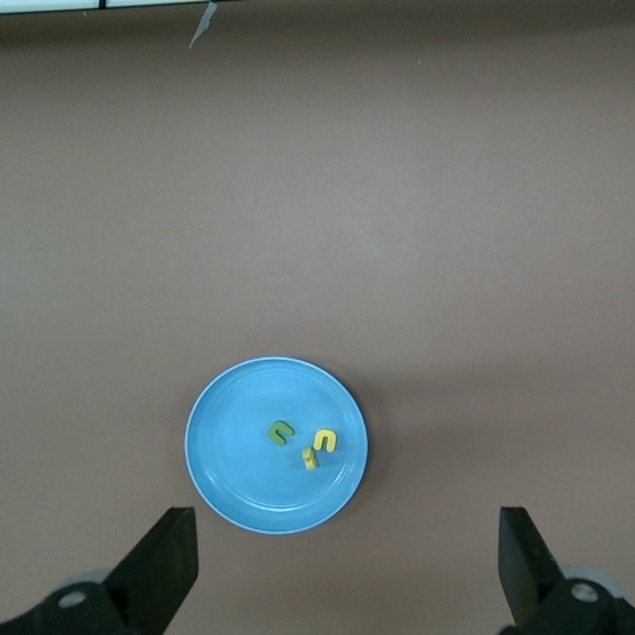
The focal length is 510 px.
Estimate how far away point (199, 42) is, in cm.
55.0
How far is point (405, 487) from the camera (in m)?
0.588
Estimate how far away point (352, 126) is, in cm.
56.0
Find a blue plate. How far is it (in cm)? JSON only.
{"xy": [255, 482], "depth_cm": 57.6}
